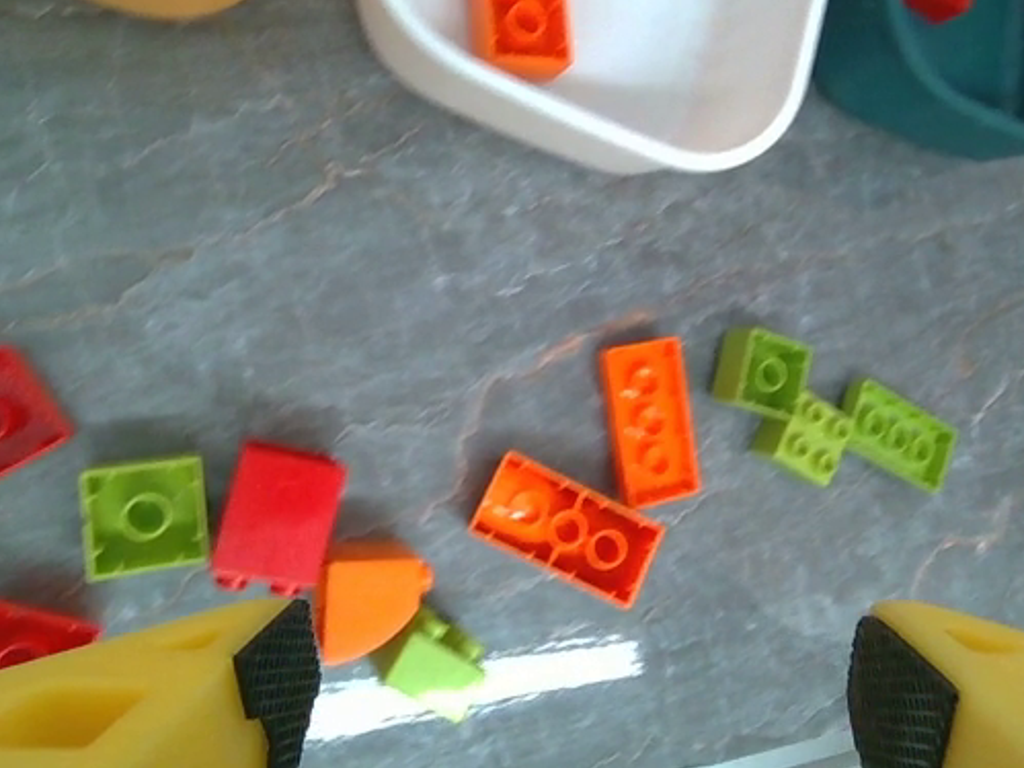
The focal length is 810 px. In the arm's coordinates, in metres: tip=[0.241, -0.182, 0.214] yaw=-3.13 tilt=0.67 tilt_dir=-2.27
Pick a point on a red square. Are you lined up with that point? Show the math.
Red square: at (276, 518)
Where the gripper would land if lowered vertically: (331, 473)
Gap right in the image ~ -0.017 m
Gap up in the image ~ -0.012 m
Image right, in the arm's axes = (cos(yaw), sin(yaw)) = (cos(-3.13), sin(-3.13)) = (-1.000, -0.012)
Image up, in the arm's axes = (-sin(yaw), cos(yaw)) = (0.012, -1.000)
Move = gap right * image right + gap up * image up = -0.017 * (-1.000, -0.012) + (-0.012) * (0.012, -1.000) = (0.017, 0.012) m
Target = tip + move = (0.241, -0.182) + (0.017, 0.012) = (0.258, -0.170) m
Length of the move = sqrt(0.017**2 + 0.012**2) = 0.021 m
Lined up (within 0.02 m)? 0.021 >= 0.02, so no
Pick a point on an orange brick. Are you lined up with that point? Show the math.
Orange brick: at (649, 419)
Where the gripper would land if lowered vertically: (331, 473)
Gap right in the image ~ 0.126 m
Gap up in the image ~ 0.012 m
Image right, in the arm's axes = (cos(yaw), sin(yaw)) = (cos(-3.13), sin(-3.13)) = (-1.000, -0.012)
Image up, in the arm's axes = (-sin(yaw), cos(yaw)) = (0.012, -1.000)
Move = gap right * image right + gap up * image up = 0.126 * (-1.000, -0.012) + 0.012 * (0.012, -1.000) = (-0.126, -0.014) m
Target = tip + move = (0.241, -0.182) + (-0.126, -0.014) = (0.115, -0.196) m
Length of the move = sqrt((-0.126)**2 + (-0.014)**2) = 0.127 m
Lined up (within 0.02 m)? 0.127 >= 0.02, so no
